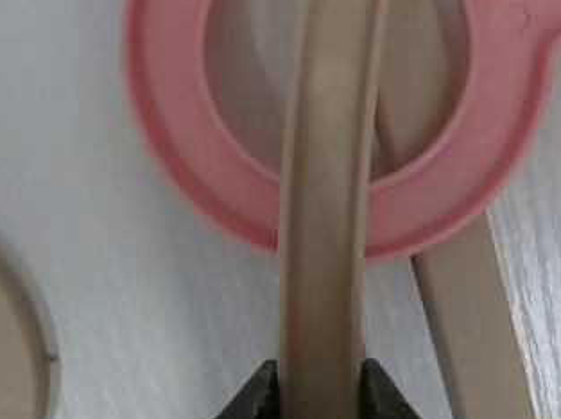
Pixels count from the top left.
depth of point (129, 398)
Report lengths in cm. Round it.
15 centimetres
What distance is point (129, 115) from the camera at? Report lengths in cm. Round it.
14 centimetres
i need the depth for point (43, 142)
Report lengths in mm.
146 millimetres
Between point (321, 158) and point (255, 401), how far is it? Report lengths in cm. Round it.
5 centimetres
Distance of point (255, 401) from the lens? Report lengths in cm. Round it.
11 centimetres
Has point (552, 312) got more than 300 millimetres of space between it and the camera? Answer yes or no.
no
